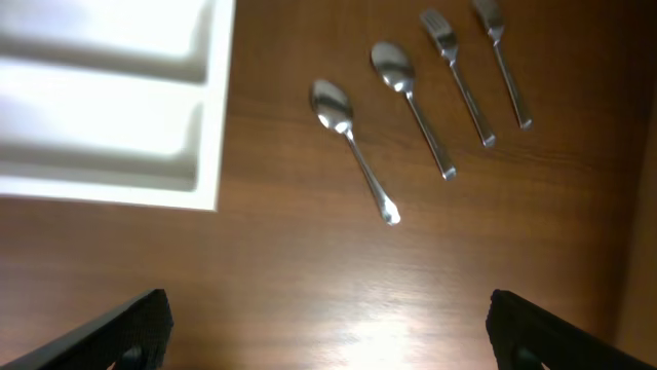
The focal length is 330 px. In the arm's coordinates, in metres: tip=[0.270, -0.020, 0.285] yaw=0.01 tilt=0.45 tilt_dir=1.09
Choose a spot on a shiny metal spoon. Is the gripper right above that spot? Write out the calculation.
Shiny metal spoon: at (330, 101)
Going straight down, the gripper lands at: (270, 204)
Gap right in the image ~ 0.068 m
Gap up in the image ~ 0.120 m
Image right, in the arm's axes = (cos(yaw), sin(yaw)) = (cos(0.01), sin(0.01)) = (1.000, 0.010)
Image up, in the arm's axes = (-sin(yaw), cos(yaw)) = (-0.010, 1.000)
Move = gap right * image right + gap up * image up = 0.068 * (1.000, 0.010) + 0.120 * (-0.010, 1.000) = (0.067, 0.121) m
Goal = tip + move = (0.270, -0.020) + (0.067, 0.121) = (0.337, 0.101) m
Length of the move = sqrt(0.067**2 + 0.121**2) = 0.138 m
Lined up (within 0.02 m)? 0.138 >= 0.02, so no
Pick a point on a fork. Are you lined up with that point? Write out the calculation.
Fork: at (438, 29)
Going straight down, the gripper lands at: (270, 204)
Gap right in the image ~ 0.205 m
Gap up in the image ~ 0.214 m
Image right, in the arm's axes = (cos(yaw), sin(yaw)) = (cos(0.01), sin(0.01)) = (1.000, 0.010)
Image up, in the arm's axes = (-sin(yaw), cos(yaw)) = (-0.010, 1.000)
Move = gap right * image right + gap up * image up = 0.205 * (1.000, 0.010) + 0.214 * (-0.010, 1.000) = (0.203, 0.216) m
Goal = tip + move = (0.270, -0.020) + (0.203, 0.216) = (0.473, 0.196) m
Length of the move = sqrt(0.203**2 + 0.216**2) = 0.296 m
Lined up (within 0.02 m)? 0.296 >= 0.02, so no
